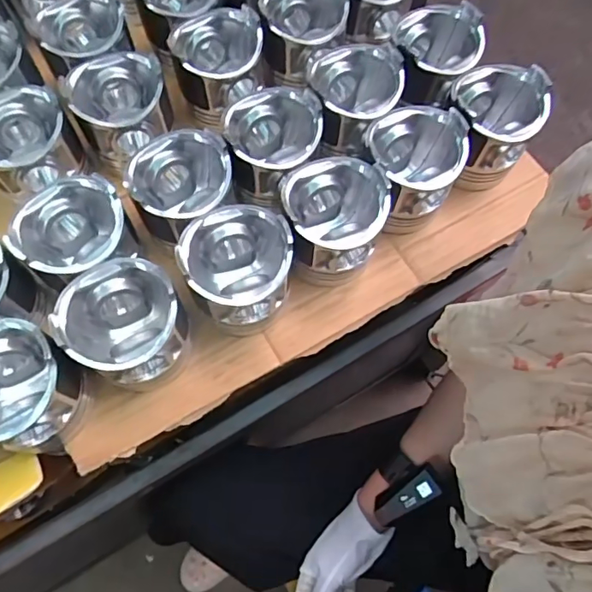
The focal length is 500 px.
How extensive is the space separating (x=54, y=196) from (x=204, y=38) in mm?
206

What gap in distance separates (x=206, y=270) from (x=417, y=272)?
0.607 ft

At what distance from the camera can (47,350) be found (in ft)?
1.090

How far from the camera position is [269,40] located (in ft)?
1.511

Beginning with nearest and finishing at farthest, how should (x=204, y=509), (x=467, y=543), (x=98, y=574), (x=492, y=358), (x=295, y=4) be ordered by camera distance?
(x=492, y=358), (x=467, y=543), (x=295, y=4), (x=204, y=509), (x=98, y=574)

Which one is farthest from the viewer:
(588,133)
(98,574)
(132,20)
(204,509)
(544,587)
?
(588,133)

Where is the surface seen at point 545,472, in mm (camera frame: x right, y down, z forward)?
(142, 101, 288)

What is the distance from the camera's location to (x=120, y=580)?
1020 millimetres

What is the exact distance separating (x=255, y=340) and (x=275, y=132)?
18.5 centimetres

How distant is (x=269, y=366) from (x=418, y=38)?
1.084 feet

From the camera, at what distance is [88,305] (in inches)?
14.84

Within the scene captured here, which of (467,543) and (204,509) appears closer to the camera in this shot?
(467,543)

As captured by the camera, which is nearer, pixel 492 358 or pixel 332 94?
pixel 492 358

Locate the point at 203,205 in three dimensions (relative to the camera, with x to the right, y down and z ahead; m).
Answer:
(-0.072, -0.070, 0.394)

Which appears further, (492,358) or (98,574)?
(98,574)

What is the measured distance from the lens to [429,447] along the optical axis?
1.690ft

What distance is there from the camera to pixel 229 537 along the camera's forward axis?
2.008 feet

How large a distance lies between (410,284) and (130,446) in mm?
267

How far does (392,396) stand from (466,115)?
2.754 feet

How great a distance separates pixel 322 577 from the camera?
52.8 centimetres

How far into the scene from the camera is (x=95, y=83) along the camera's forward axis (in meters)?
0.454

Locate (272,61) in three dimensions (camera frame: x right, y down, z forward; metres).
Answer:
(-0.023, -0.225, 0.483)

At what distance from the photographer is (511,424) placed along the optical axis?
1.078 feet
